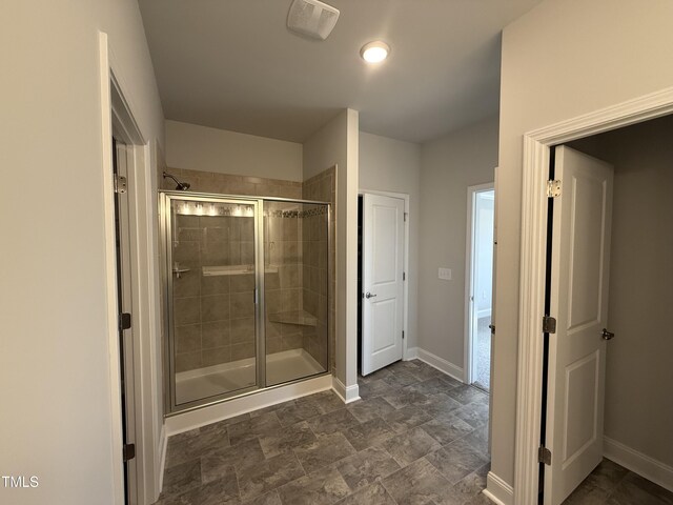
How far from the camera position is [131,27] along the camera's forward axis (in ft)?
4.25

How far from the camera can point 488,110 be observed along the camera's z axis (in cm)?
264

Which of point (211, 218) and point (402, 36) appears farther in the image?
point (211, 218)

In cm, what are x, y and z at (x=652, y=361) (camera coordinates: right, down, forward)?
(206, 71, 183)

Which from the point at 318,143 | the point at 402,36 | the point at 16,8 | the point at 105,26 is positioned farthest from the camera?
the point at 318,143

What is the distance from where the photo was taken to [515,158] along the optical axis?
1553mm

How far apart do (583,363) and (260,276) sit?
254 cm

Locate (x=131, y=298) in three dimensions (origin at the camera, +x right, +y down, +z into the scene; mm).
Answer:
(-1101, 246, 1517)

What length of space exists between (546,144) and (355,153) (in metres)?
1.57

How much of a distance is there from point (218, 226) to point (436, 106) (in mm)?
2426

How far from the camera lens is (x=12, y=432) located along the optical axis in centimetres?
47

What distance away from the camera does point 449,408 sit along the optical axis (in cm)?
258

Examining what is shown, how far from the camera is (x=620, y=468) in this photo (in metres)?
1.90

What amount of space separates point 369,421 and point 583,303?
1797 millimetres

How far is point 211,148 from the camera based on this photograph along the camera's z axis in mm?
3076

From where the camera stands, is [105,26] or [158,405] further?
[158,405]

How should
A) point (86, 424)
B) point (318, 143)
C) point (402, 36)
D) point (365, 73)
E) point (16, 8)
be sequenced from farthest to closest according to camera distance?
point (318, 143)
point (365, 73)
point (402, 36)
point (86, 424)
point (16, 8)

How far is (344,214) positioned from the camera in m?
2.69

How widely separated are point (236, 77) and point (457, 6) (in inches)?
60.1

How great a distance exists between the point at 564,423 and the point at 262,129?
137 inches

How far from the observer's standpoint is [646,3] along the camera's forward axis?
1105mm

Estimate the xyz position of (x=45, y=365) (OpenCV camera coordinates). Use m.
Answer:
(-0.58, 0.22, 0.56)
